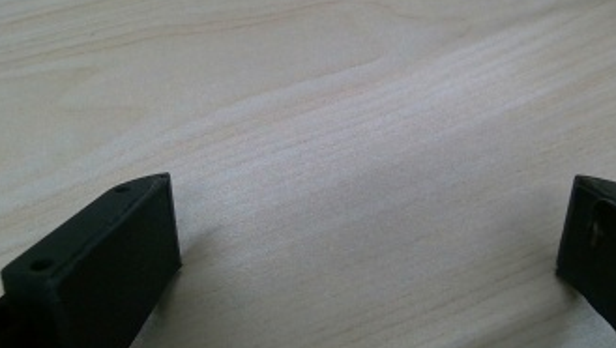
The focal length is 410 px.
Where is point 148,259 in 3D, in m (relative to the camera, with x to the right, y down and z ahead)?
(-0.030, 0.016, 0.078)

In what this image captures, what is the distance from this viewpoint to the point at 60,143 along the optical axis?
0.394 feet

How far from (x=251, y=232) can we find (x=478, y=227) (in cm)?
5.8

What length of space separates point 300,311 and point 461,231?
4.5cm

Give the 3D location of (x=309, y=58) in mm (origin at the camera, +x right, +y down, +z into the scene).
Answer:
(1, -37, 129)

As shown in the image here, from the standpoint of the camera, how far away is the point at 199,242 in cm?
10.5

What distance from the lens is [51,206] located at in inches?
4.39

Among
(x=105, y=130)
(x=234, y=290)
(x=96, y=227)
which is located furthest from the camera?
(x=105, y=130)

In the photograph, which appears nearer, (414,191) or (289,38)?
(414,191)

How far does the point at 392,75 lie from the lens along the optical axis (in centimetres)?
12.4

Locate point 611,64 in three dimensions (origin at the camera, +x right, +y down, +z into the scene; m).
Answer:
(0.096, -0.035, 0.122)

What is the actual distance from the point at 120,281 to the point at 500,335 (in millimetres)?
81

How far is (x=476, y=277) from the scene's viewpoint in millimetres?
97

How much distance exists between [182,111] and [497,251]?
0.095 metres

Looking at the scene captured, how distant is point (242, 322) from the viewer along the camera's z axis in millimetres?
96

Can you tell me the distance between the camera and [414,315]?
9.4cm

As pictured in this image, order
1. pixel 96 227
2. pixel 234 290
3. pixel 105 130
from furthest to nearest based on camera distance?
1. pixel 105 130
2. pixel 234 290
3. pixel 96 227

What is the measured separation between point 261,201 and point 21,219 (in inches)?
2.47

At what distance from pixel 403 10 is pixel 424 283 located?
3.59 inches

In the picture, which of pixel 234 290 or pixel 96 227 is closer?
pixel 96 227

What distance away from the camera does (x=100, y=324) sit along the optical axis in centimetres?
6.5

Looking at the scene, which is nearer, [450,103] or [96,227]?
[96,227]

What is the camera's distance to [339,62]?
127 mm
